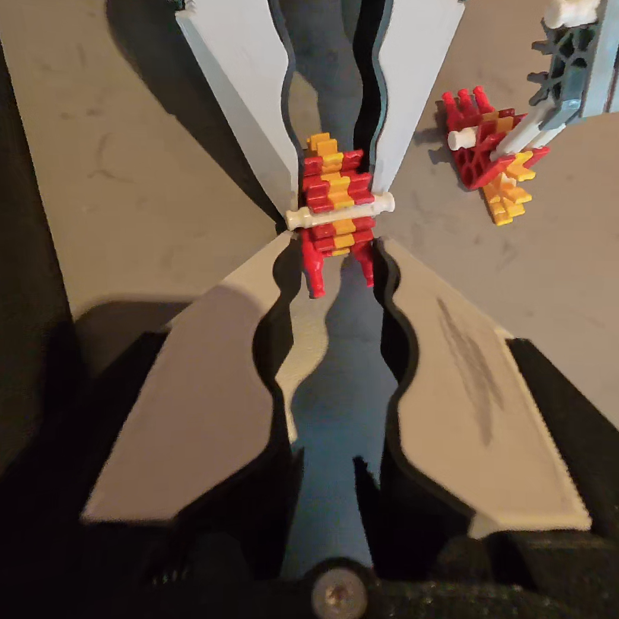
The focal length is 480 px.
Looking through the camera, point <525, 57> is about 7in away.
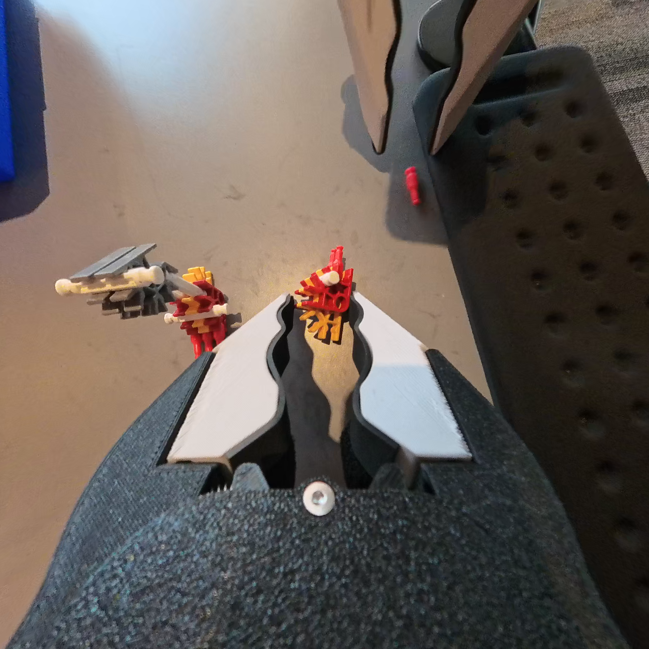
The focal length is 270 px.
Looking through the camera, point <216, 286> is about 6in away.
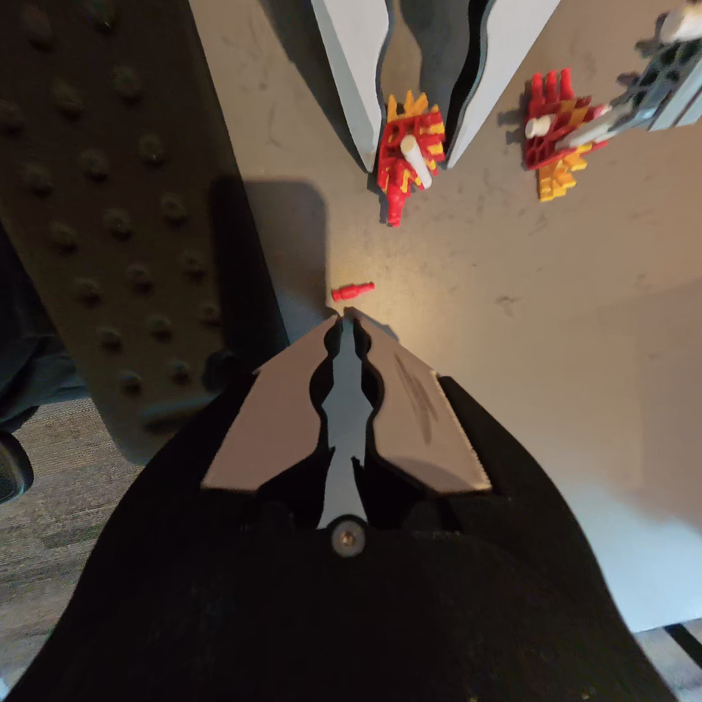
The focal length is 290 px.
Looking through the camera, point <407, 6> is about 5in away.
